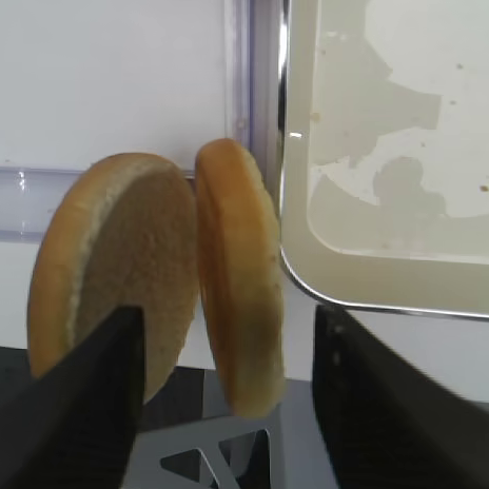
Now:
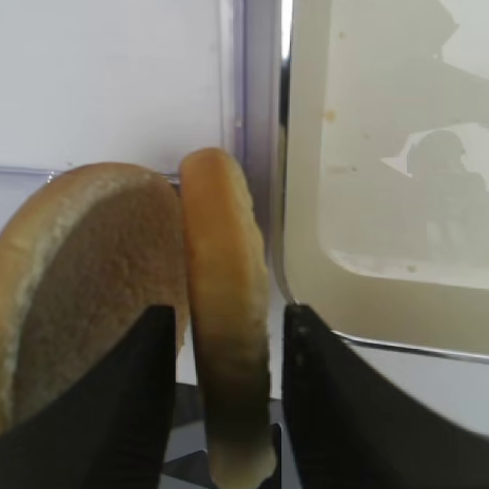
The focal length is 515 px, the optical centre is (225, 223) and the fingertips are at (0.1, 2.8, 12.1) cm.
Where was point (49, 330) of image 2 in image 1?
[98, 281]
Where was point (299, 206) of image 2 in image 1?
[292, 195]
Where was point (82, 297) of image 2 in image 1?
[122, 259]
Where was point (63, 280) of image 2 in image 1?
[110, 241]
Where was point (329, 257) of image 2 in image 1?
[318, 239]
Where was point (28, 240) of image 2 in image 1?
[87, 203]
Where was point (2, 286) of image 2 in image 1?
[69, 236]
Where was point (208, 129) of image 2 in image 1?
[213, 129]
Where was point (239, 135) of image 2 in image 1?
[242, 134]
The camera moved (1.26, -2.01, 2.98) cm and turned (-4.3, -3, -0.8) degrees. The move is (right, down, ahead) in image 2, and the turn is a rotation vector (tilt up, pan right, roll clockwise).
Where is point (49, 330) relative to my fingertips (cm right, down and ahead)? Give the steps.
Same point in image 1: (98, 281)
Lens distortion: small
Without the rotation = (98, 281) rotated by (4.3, 3, 0.8) degrees = (126, 240)
Disparity in y = 240 - 330 = -90 px
Pixels from centre = 240 - 223 = 17 px
Depth = (focal length * move down - pixels from centre * move ahead) / disparity = (515 * (-2.01) - 17 * 2.98) / (-90) = (-1035.15 - 50.66) / (-90) = -1085.81 / (-90) = 12.1 cm
Right of the camera = (x - centre x) * depth / focal length = (49 - 225) * 12.1 / 515 = -4.1 cm
Down from the camera = (y - centre y) * depth / focal length = (330 - 223) * 12.1 / 515 = 2.5 cm
From the fingertips = (right, down, depth) - fingertips = (-4.1, 2.5, 12.1) - (0.1, 2.8, 12.1) = (-4.2, -0.3, 0.0) cm
Would the fingertips close on that exact spot? maybe
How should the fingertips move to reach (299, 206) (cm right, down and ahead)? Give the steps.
Same point in image 1: (292, 195)
Lens distortion: small
Without the rotation = (292, 195) rotated by (4.3, 3, 0.8) degrees = (321, 157)
Disparity in y = 157 - 206 = -49 px
Pixels from centre = 157 - 223 = -66 px
Depth = (focal length * move down - pixels from centre * move ahead) / disparity = (515 * (-2.01) - (-66) * 2.98) / (-49) = (-1035.15 - (-196.68)) / (-49) = -838.47 / (-49) = 17.1 cm
Right of the camera = (x - centre x) * depth / focal length = (299 - 225) * 17.1 / 515 = 2.5 cm
Down from the camera = (y - centre y) * depth / focal length = (206 - 223) * 17.1 / 515 = -0.6 cm
From the fingertips = (right, down, depth) - fingertips = (2.5, -0.6, 17.1) - (0.1, 2.8, 12.1) = (2.4, -3.4, 5.0) cm
Would the fingertips close on that exact spot? no
